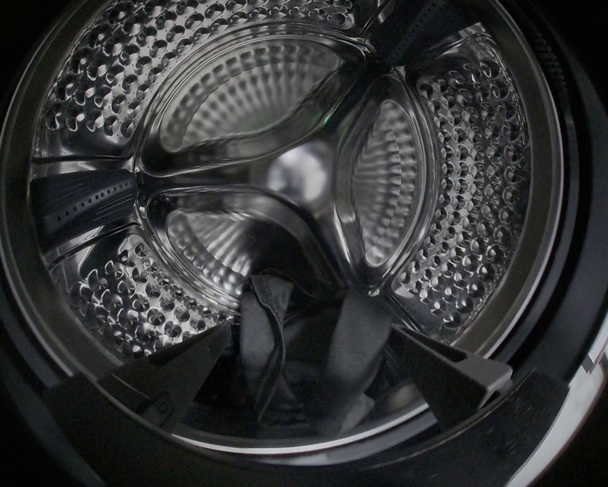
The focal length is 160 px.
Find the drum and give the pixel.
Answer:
[468,210]

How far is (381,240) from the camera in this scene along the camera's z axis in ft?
0.925
